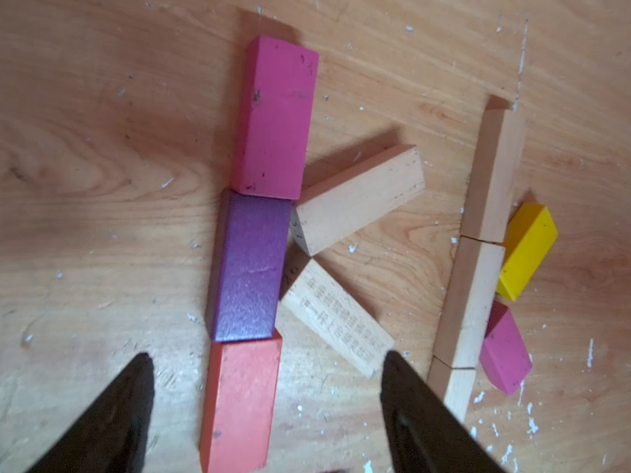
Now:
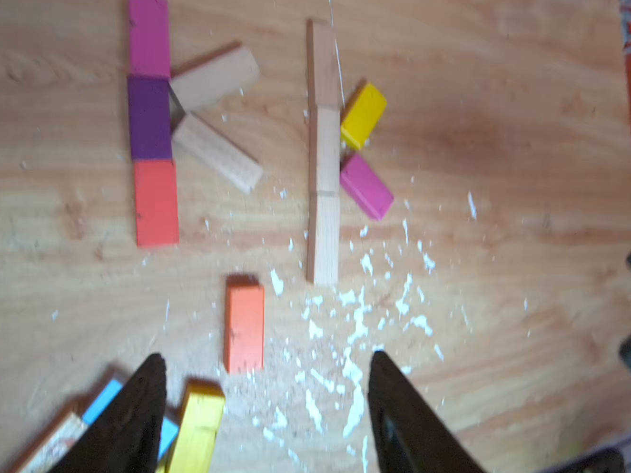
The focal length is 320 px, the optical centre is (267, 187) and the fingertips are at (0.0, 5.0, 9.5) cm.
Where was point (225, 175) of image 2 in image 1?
[344, 354]
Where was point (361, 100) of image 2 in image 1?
[531, 232]
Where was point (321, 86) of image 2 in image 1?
[493, 212]
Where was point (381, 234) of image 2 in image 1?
[495, 400]
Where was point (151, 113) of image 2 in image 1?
[257, 261]
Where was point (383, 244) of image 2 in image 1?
[494, 412]
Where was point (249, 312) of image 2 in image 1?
out of view
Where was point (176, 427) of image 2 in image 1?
out of view
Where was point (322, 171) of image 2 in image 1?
[465, 336]
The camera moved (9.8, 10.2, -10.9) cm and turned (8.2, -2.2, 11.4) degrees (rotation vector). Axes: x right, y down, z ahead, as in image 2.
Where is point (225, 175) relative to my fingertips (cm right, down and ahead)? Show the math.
Match in image 1: (344, 354)
Lens distortion: small
With the camera's turn undone = (344, 354) rotated by (-8.2, 2.2, -11.4) degrees = (404, 397)
Disparity in y = 397 − 175 = 222 px
Pixels from centre = 397 − 187 = 210 px
Depth = (focal length × move down − pixels from centre × move ahead) ÷ disparity = (320 × 10.2 − 210 × (-10.9)) ÷ 222 = (3264 − (-2289)) ÷ 222 = 5553 ÷ 222 = 25.0 cm
Right of the camera = (x − centre x) × depth ÷ focal length = (225 − 267) × 25.0 ÷ 320 = -3.3 cm
Down from the camera = (y − centre y) × depth ÷ focal length = (175 − 187) × 25.0 ÷ 320 = -0.9 cm
From the fingertips = (right, down, depth) − fingertips = (-3.3, -0.9, 25.0) − (0.0, 5.0, 9.5) = (-3.3, -5.9, 15.5) cm
Would the fingertips close on that exact spot? no
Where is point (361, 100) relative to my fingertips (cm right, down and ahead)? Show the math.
Match in image 1: (531, 232)
Lens distortion: small
With the camera's turn undone = (531, 232) rotated by (-8.2, 2.2, -11.4) degrees = (566, 224)
Disparity in x = 566 − 361 = 205 px
Pixels from centre = 566 − 267 = 299 px
Depth = (focal length × move right − pixels from centre × move ahead) ÷ disparity = (320 × 9.8 − 299 × (-10.9)) ÷ 205 = (3136 − (-3259.1)) ÷ 205 = 6395.1 ÷ 205 = 31.2 cm
Right of the camera ≈ 9.2 cm
Down from the camera ≈ -8.0 cm
From the fingertips = (right, down, depth) − fingertips = (9.2, -8.0, 31.2) − (0.0, 5.0, 9.5) = (9.2, -13.0, 21.7) cm
Would the fingertips close on that exact spot? no
